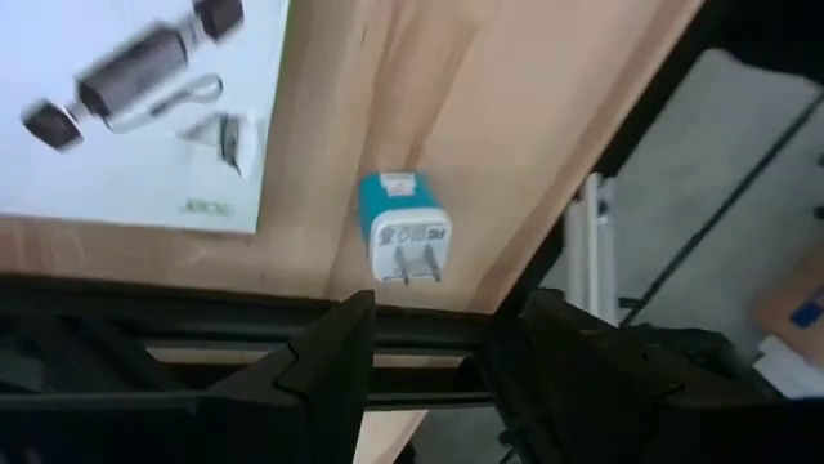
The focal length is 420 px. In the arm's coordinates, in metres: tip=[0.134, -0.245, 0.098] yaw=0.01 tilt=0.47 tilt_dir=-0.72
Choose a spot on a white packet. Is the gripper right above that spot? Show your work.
White packet: at (142, 116)
Spot straight below the gripper: (361, 154)
Offset right in the image ≈ -0.073 m
Offset up in the image ≈ 0.031 m
Image right, in the arm's axes = (cos(yaw), sin(yaw)) = (cos(0.01), sin(0.01)) = (1.000, 0.010)
Image up, in the arm's axes = (-sin(yaw), cos(yaw)) = (-0.010, 1.000)
Move = offset right · image right + offset up · image up = -0.073 · (1.000, 0.010) + 0.031 · (-0.010, 1.000) = (-0.073, 0.030) m
Target = tip + move = (0.134, -0.245) + (-0.073, 0.030) = (0.061, -0.215) m
Length of the move = √((-0.073)² + 0.030²) = 0.079 m
Lined up (within 0.02 m)? 0.079 ≥ 0.02, so no
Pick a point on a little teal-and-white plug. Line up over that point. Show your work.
Little teal-and-white plug: at (406, 241)
Spot straight below the gripper: (361, 154)
Offset right in the image ≈ 0.008 m
Offset up in the image ≈ -0.023 m
Image right, in the arm's axes = (cos(yaw), sin(yaw)) = (cos(0.01), sin(0.01)) = (1.000, 0.010)
Image up, in the arm's axes = (-sin(yaw), cos(yaw)) = (-0.010, 1.000)
Move = offset right · image right + offset up · image up = 0.008 · (1.000, 0.010) + (-0.023) · (-0.010, 1.000) = (0.008, -0.023) m
Target = tip + move = (0.134, -0.245) + (0.008, -0.023) = (0.142, -0.268) m
Length of the move = √(0.008² + (-0.023)²) = 0.024 m
Lined up before the move (within 0.02 m)? 0.024 ≥ 0.02, so no
